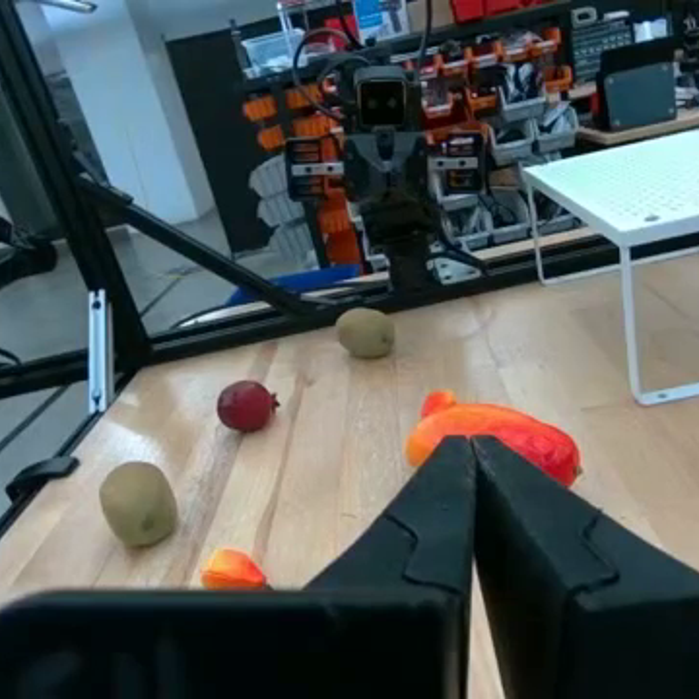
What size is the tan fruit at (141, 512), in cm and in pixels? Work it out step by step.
Real size ≈ 5.9 cm
Endpoints: (126, 465), (151, 542)
Apparent size = √((151 − 126)² + (542 − 465)²) = 81 px
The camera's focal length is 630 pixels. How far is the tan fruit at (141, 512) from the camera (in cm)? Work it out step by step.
Depth = focal length × real size / apparent size = 630 × 5.9 / 81 = 45.9 cm
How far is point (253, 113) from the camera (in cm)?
255.9
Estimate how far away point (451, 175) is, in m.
0.603
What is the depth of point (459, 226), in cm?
227.4
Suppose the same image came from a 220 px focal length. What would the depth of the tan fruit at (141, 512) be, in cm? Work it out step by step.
Depth = focal length × real size / apparent size = 220 × 5.9 / 81 = 16.0 cm
